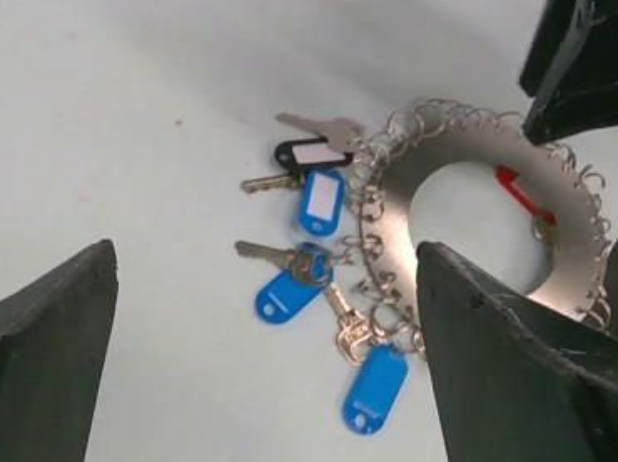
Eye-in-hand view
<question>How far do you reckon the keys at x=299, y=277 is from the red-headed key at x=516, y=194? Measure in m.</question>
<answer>~0.146 meters.</answer>
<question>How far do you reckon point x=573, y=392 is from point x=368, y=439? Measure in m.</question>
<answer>~0.276 meters.</answer>
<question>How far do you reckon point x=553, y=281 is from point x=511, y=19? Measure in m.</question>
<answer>~0.186 meters.</answer>
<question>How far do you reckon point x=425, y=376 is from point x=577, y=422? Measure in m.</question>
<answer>~0.286 meters.</answer>
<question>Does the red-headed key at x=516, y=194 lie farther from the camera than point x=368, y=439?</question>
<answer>Yes.</answer>
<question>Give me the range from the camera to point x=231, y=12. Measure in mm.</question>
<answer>~407 millimeters.</answer>
